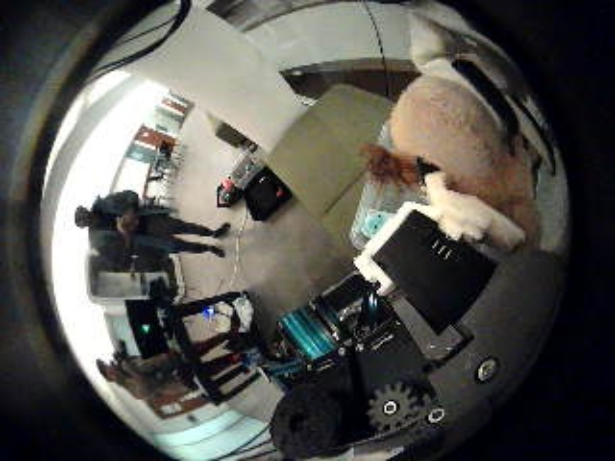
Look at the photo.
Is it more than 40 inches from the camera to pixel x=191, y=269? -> Yes.
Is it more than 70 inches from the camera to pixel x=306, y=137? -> No.
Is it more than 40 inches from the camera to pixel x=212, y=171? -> Yes.
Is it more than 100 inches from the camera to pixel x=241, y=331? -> No.
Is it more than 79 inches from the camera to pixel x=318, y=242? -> No.
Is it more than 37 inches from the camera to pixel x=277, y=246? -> Yes.
